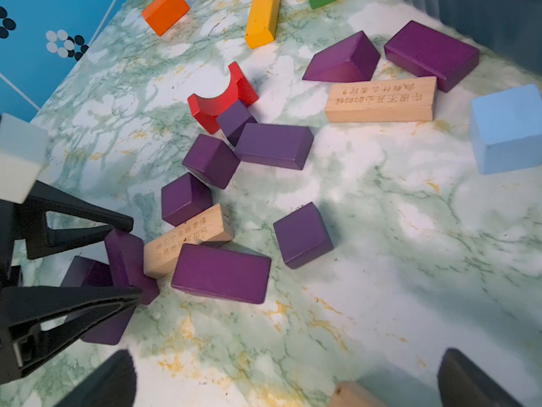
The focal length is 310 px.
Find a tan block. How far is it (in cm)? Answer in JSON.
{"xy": [399, 99], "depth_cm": 21.5}
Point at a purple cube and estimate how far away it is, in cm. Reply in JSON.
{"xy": [302, 236], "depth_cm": 20.0}
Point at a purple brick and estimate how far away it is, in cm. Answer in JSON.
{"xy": [421, 50], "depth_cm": 22.6}
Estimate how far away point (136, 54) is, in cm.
46.3
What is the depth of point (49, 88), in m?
0.58
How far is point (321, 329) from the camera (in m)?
0.18
